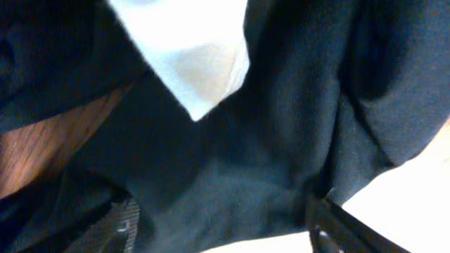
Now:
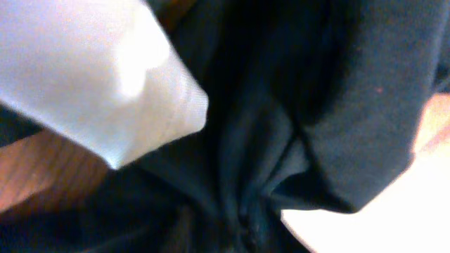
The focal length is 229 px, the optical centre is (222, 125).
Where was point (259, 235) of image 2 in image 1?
on the gripper
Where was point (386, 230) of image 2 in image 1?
[389, 202]
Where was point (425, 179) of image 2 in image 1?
[428, 157]
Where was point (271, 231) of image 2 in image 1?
on the gripper
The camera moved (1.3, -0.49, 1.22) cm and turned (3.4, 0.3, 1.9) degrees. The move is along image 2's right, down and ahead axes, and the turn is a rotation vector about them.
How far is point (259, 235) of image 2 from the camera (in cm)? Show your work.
Match in image 1: it moves with the camera, so can't triangulate
Depth: about 7.0 cm
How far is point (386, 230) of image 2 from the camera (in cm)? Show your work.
Match in image 1: (389, 202)
Lens distortion: small
With the camera's turn undone = (389, 202) rotated by (-3.4, -0.3, -1.9) degrees = (393, 211)
Disparity in y = 211 - 230 = -19 px
Pixels from centre = 211 - 125 = 86 px
Depth = (focal length * move down - pixels from centre * move ahead) / disparity = (229 * (-0.49) - 86 * 1.22) / (-19) = (-112.21 - 104.92) / (-19) = -217.13 / (-19) = 11.4 cm
